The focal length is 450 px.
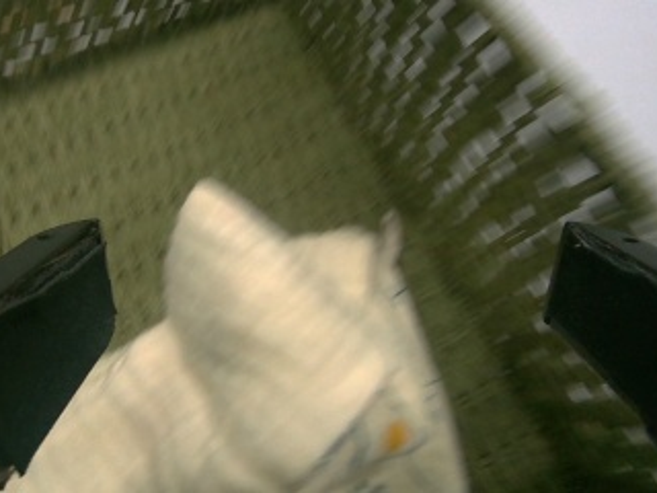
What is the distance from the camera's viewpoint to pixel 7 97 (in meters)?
0.236

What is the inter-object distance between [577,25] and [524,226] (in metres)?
0.199

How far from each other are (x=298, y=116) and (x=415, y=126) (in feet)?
0.252

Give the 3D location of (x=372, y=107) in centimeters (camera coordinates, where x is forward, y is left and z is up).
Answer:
(22.0, -2.1, 6.8)

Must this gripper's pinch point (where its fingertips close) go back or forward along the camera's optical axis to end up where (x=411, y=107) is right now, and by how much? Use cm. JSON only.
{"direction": "forward", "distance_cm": 8.0}

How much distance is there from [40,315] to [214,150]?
182 mm

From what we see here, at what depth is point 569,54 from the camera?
277mm

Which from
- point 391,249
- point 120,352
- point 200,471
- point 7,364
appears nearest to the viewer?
point 7,364

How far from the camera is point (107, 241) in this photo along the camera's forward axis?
215 millimetres

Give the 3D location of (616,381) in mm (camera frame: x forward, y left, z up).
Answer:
(77, -48, -22)

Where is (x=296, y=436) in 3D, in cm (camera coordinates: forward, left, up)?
(16.0, 1.2, -6.9)

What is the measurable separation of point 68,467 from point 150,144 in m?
0.157

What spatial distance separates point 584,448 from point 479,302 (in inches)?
2.66

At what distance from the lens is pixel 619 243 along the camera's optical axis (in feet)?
0.269

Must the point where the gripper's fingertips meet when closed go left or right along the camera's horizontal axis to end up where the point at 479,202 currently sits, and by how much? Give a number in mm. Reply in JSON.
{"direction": "right", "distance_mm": 56}

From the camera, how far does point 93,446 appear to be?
177mm

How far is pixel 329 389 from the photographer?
0.165 meters

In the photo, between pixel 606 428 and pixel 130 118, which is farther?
pixel 130 118

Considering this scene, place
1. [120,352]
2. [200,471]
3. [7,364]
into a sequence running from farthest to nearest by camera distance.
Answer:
[120,352], [200,471], [7,364]

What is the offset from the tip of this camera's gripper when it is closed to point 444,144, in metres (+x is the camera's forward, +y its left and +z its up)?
(0.071, -0.044, 0.043)

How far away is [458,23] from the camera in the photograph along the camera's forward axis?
5.92 inches

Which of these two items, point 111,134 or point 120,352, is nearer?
point 120,352

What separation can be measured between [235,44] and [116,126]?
0.277ft

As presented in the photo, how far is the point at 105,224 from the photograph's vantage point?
8.55 inches

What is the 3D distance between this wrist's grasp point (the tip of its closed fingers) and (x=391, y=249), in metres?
0.113

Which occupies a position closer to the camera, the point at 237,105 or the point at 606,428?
the point at 606,428

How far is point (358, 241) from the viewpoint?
0.220m
